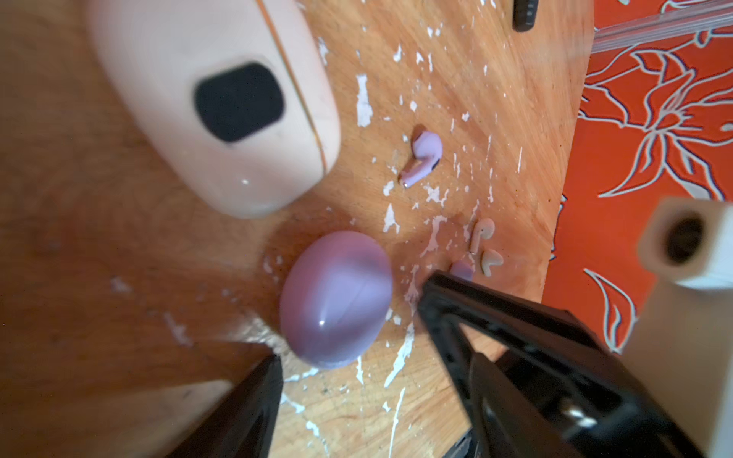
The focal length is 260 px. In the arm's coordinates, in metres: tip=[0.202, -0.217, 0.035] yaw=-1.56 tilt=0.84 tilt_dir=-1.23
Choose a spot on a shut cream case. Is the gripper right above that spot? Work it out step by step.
Shut cream case: pixel (214, 107)
Spot straight below the gripper: (357, 359)
Error right in the picture ≈ -0.039 m
Error up in the picture ≈ 0.079 m
Picture right, in the arm's axes = (cos(yaw), sin(yaw)) = (cos(-1.56), sin(-1.56)) = (0.011, -1.000)
Picture up, in the arm's axes = (-sin(yaw), cos(yaw)) = (1.000, 0.011)
Move = error right × picture right + error up × picture up = -0.039 × (0.011, -1.000) + 0.079 × (1.000, 0.011) = (0.079, 0.040) m
Target = tip + move = (0.202, -0.217) + (0.079, 0.040) = (0.281, -0.177) m
Distance to move = √(0.079² + 0.040²) = 0.089 m
Lined up (within 0.02 m)? 0.089 ≥ 0.02, so no
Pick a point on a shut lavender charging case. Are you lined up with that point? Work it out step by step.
Shut lavender charging case: pixel (337, 297)
Spot straight below the gripper: (357, 359)
Error right in the picture ≈ -0.009 m
Error up in the picture ≈ 0.027 m
Picture right, in the arm's axes = (cos(yaw), sin(yaw)) = (cos(-1.56), sin(-1.56)) = (0.011, -1.000)
Picture up, in the arm's axes = (-sin(yaw), cos(yaw)) = (1.000, 0.011)
Move = error right × picture right + error up × picture up = -0.009 × (0.011, -1.000) + 0.027 × (1.000, 0.011) = (0.027, 0.009) m
Target = tip + move = (0.202, -0.217) + (0.027, 0.009) = (0.229, -0.208) m
Distance to move = √(0.027² + 0.009²) = 0.028 m
Lined up (within 0.02 m)? 0.028 ≥ 0.02, so no
